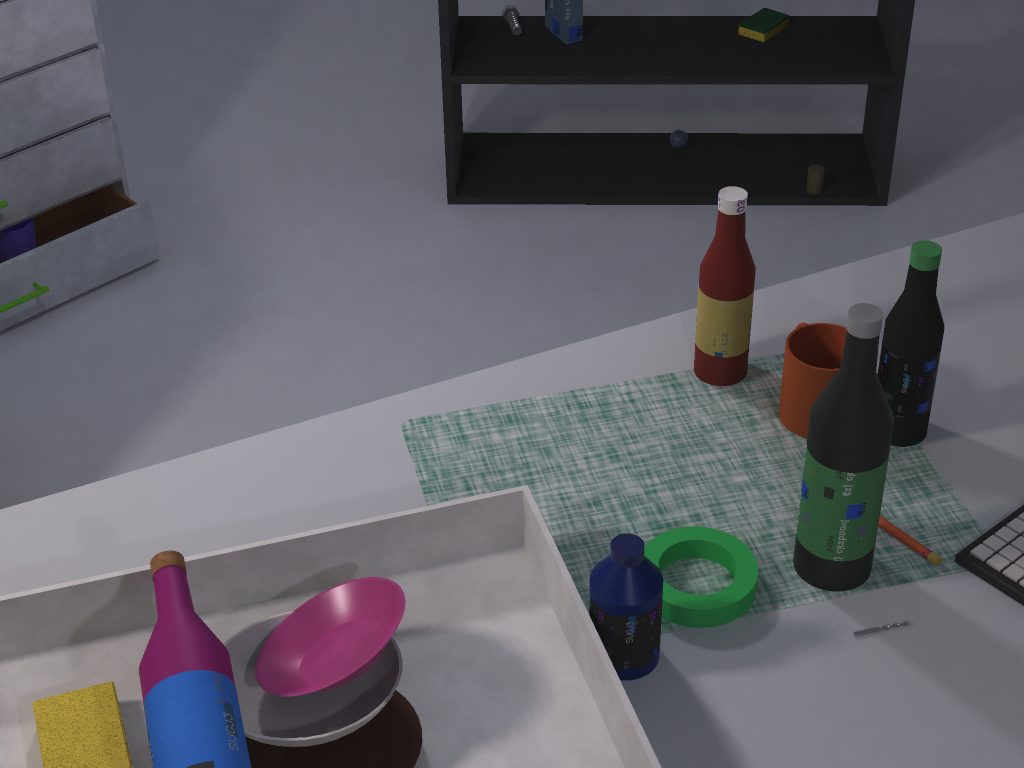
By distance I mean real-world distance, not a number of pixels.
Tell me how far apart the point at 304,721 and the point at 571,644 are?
0.259 metres

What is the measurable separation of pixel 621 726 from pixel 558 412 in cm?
49.1

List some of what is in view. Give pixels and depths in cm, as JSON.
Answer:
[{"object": "pen", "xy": [909, 541], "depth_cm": 168.4}]

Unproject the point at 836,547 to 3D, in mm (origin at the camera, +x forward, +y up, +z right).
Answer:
(1608, -154, 306)

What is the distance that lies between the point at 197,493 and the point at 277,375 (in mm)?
1250

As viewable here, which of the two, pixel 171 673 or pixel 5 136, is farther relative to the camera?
pixel 5 136

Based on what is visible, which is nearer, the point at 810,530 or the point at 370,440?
the point at 810,530

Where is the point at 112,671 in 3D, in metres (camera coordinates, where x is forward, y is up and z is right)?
(1.571, -0.265, -0.368)

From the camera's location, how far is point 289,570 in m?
1.626

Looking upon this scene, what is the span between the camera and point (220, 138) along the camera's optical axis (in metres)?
3.691

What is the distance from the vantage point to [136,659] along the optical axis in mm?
1583

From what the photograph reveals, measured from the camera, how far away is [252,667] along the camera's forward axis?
1.530 m

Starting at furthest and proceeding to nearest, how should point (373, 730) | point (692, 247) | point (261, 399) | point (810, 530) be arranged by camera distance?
point (692, 247) → point (261, 399) → point (810, 530) → point (373, 730)

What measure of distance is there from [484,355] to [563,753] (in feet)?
5.283

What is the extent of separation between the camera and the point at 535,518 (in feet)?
5.330

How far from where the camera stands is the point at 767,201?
3.431m

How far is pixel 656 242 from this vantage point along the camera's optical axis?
3.335 m

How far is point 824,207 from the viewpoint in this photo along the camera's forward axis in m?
3.427
